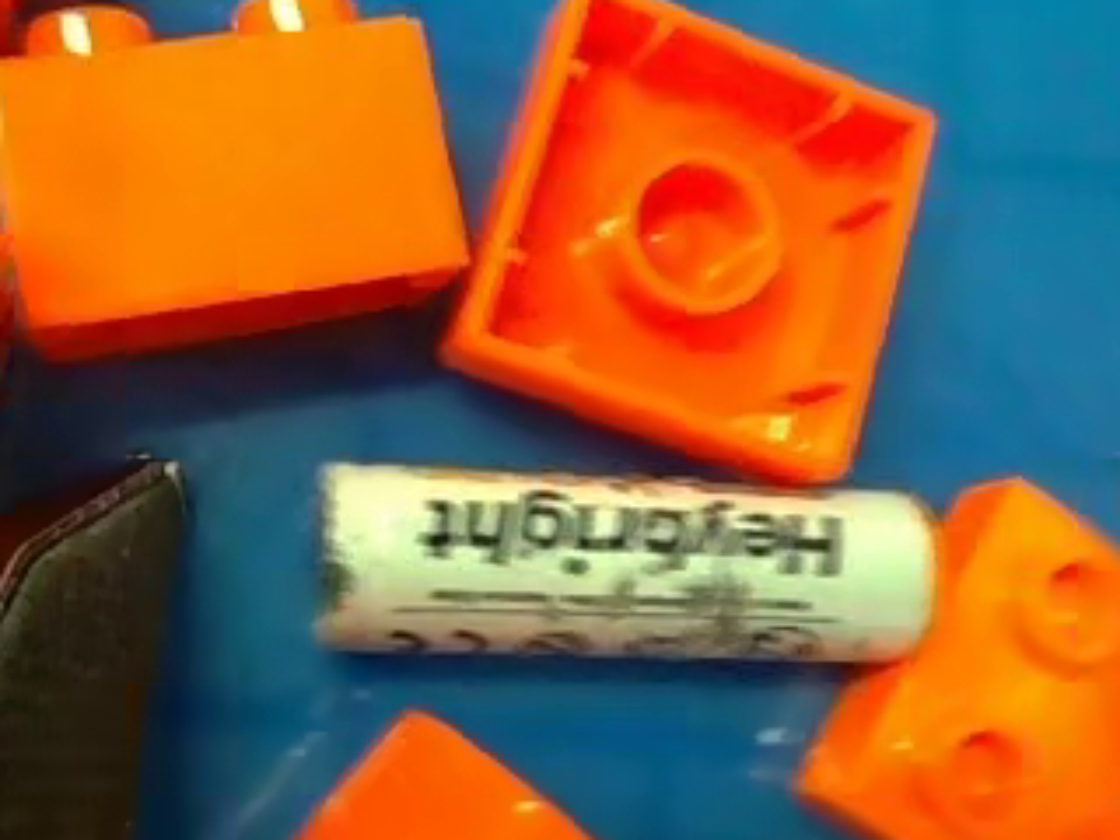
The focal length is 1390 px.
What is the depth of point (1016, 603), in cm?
10.6
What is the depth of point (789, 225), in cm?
11.0
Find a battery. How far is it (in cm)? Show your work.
Position in the image: (624, 565)
Opposite edges: (316, 556), (931, 588)
Span in the image = √((931 - 316)² + (588 - 556)²) = 616 px
Actual span ≈ 4.6 cm
Depth = focal length × actual span / span in the image = 1390 × 4.6 / 616 = 10.4 cm
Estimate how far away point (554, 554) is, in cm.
9.8
